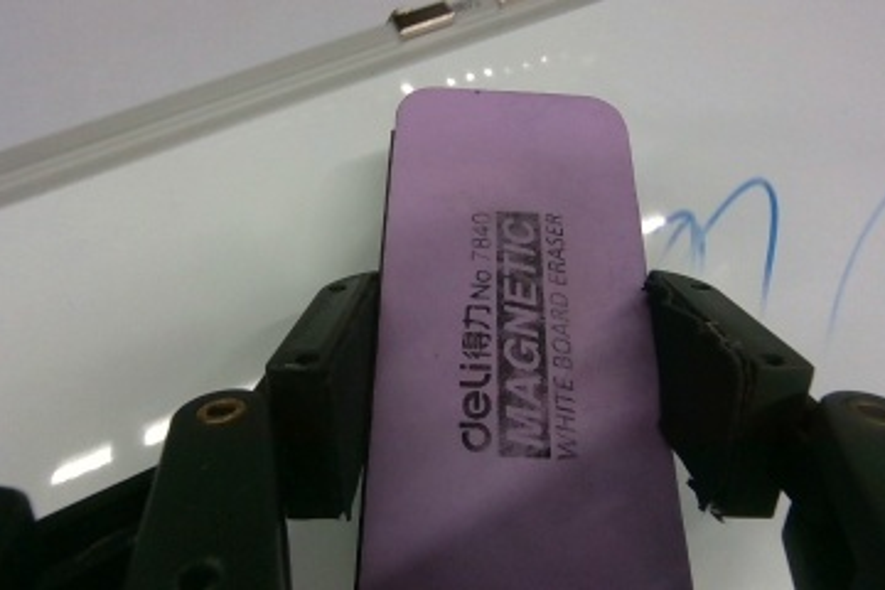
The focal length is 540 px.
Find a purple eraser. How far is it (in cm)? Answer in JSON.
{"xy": [522, 497], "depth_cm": 7.7}
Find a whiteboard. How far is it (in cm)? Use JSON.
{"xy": [131, 281], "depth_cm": 13.2}
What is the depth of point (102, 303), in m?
0.129
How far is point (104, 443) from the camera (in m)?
0.116
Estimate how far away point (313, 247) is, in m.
0.136
